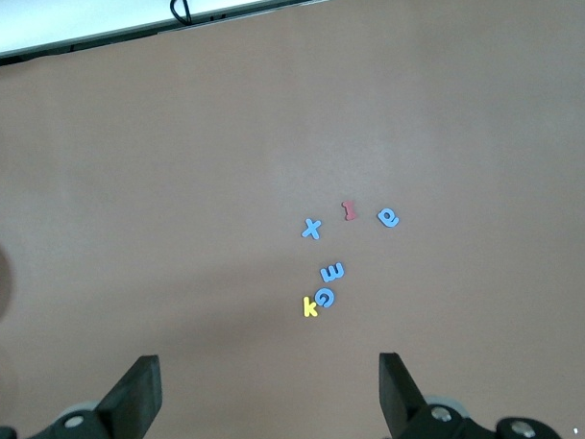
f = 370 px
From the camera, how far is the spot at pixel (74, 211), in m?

I'd estimate 0.626 meters.

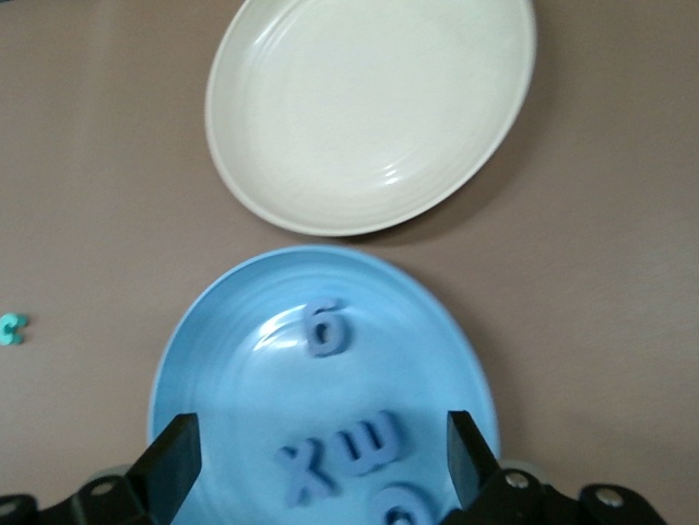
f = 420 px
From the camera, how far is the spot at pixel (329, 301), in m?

I'd estimate 0.244 meters.

